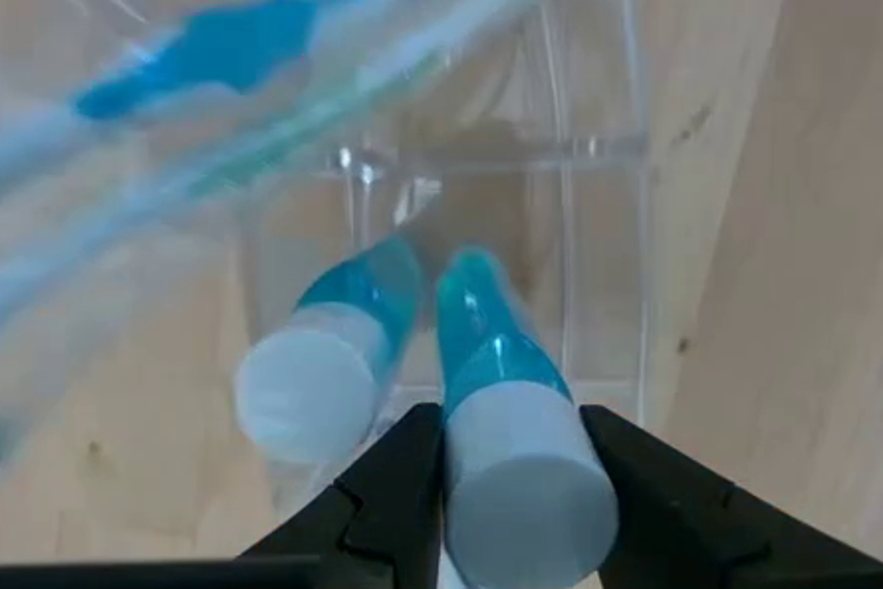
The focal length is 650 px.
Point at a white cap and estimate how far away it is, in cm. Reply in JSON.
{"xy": [532, 506], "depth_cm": 7.9}
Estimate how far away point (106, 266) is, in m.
0.188
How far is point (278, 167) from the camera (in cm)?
17.9
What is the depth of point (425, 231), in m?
0.182
